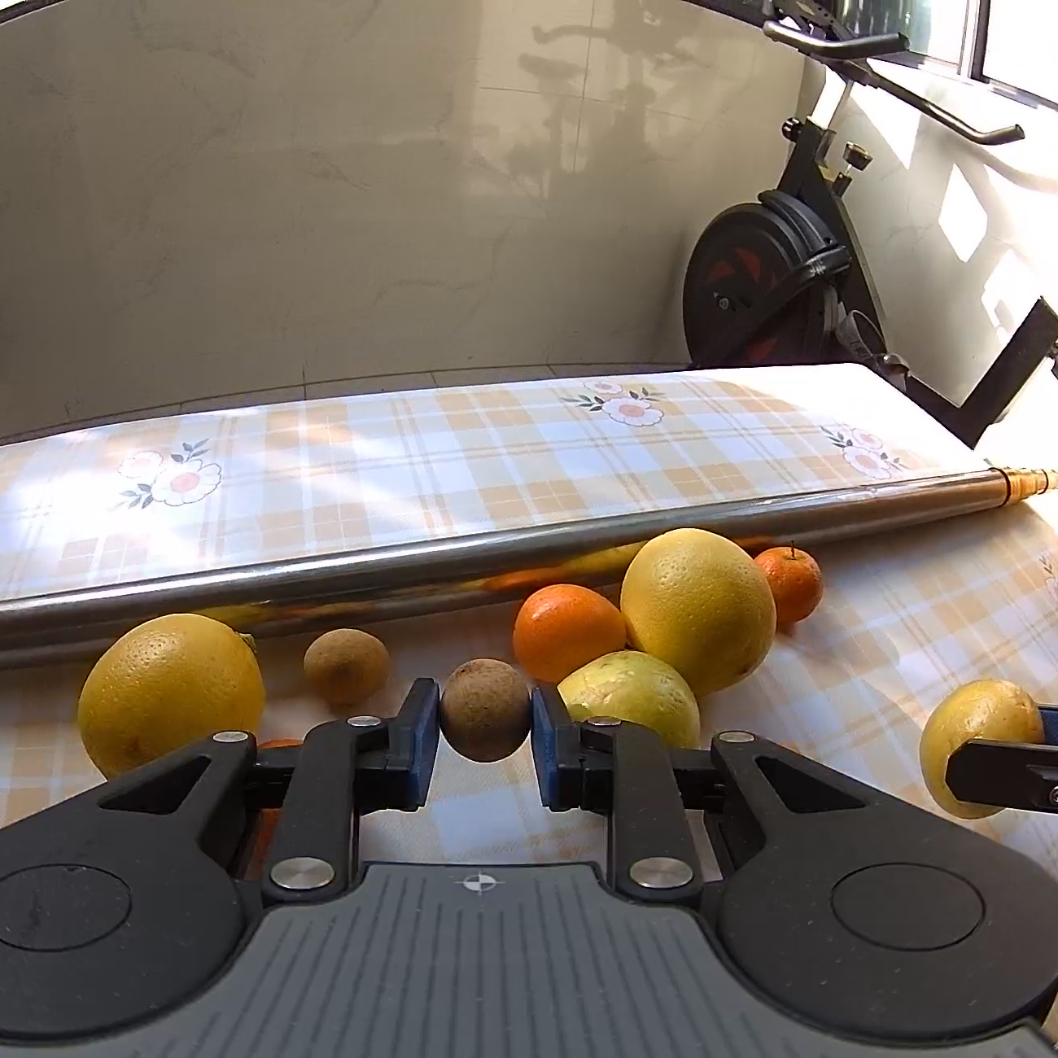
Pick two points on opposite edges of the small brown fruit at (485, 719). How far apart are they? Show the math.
Real span ≈ 2.5 cm
Endpoints: (485, 658), (485, 762)
Apparent span = 762 − 658 = 104 px
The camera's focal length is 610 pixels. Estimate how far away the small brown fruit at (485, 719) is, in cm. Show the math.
Depth = focal length × real span / apparent span = 610 × 2.5 / 104 = 14.7 cm
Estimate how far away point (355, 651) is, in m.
0.197
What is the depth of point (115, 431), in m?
0.327
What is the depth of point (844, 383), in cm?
46.4
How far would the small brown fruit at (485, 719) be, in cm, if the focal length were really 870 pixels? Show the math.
Depth = focal length × real span / apparent span = 870 × 2.5 / 104 = 20.9 cm
